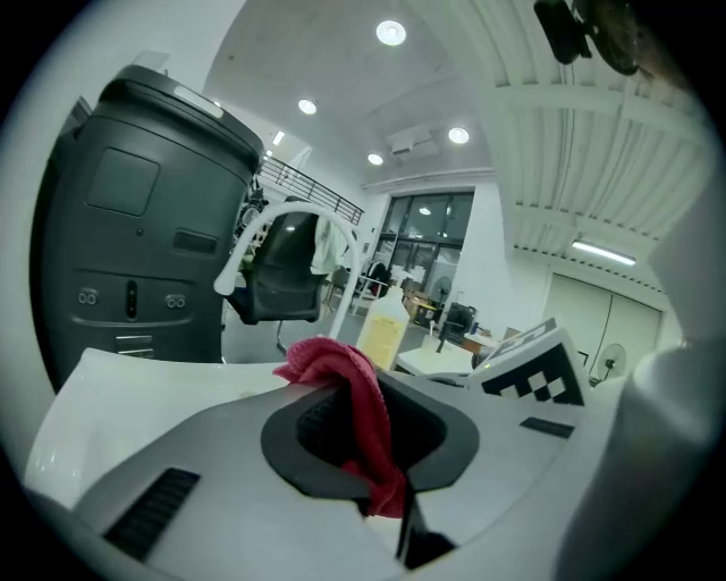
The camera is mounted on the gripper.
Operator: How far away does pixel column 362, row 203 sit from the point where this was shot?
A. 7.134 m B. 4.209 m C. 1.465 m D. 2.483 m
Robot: A. 7.134 m
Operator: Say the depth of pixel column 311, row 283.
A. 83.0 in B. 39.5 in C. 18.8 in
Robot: B. 39.5 in
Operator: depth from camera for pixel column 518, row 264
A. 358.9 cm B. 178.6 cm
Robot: A. 358.9 cm
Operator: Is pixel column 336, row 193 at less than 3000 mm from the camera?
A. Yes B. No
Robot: B. No
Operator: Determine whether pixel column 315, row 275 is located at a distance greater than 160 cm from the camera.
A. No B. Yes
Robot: A. No
